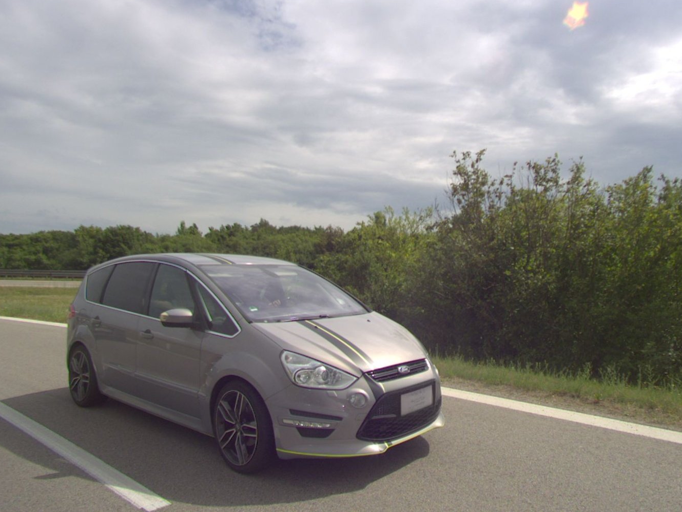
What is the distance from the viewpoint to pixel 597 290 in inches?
397

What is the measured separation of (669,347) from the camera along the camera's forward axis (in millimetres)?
9137

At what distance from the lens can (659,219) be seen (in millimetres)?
9249

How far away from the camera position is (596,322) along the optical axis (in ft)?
31.6

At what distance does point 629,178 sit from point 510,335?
4307 millimetres

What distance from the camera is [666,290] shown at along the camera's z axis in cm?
941

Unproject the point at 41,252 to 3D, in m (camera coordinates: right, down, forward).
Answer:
(-39.41, -0.47, 69.67)

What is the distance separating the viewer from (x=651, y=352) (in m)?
9.22

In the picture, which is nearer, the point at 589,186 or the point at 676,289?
the point at 676,289

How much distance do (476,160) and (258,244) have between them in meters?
60.7

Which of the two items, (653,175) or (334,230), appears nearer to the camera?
(653,175)

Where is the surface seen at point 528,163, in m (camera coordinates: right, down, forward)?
(4.32, -2.07, 11.59)

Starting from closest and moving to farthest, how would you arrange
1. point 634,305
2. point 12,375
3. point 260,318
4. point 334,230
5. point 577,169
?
1. point 260,318
2. point 12,375
3. point 634,305
4. point 577,169
5. point 334,230

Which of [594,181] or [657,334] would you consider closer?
[657,334]

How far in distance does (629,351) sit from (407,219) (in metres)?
9.14

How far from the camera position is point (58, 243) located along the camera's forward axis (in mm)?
71976

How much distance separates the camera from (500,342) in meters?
11.2

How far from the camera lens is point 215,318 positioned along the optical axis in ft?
15.0

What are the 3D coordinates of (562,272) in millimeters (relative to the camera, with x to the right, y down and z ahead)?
(4801, 358, 10838)

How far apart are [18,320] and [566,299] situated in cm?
1505

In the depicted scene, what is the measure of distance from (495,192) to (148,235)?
69.7 metres

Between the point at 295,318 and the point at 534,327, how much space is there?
25.2 ft

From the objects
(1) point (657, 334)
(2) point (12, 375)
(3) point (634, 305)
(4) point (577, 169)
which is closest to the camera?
(2) point (12, 375)
